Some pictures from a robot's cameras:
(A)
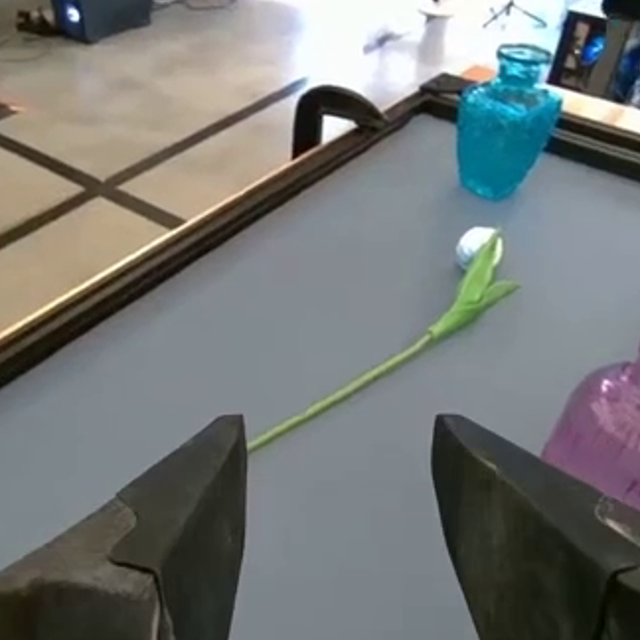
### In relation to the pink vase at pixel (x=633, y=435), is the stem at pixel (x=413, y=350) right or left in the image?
Left.

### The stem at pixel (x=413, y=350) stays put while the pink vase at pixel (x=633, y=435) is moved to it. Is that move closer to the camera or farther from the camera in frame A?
Farther.

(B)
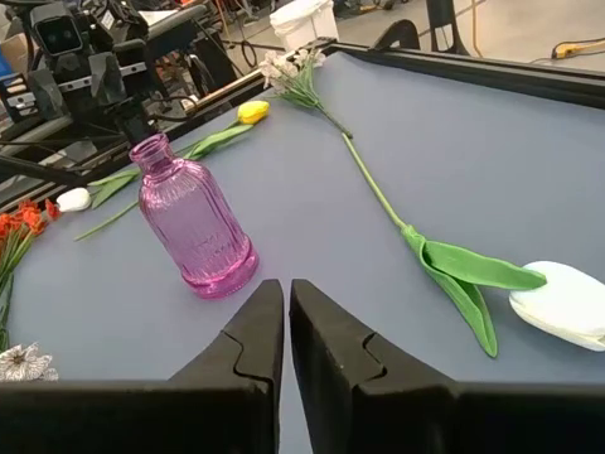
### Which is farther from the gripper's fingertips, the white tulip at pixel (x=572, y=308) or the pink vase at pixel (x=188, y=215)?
The pink vase.

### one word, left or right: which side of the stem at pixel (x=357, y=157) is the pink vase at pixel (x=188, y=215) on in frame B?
Left.

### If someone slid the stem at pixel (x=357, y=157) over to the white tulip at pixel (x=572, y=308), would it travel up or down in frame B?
Down.

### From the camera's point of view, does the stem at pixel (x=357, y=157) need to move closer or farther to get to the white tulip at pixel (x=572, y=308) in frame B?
Closer.

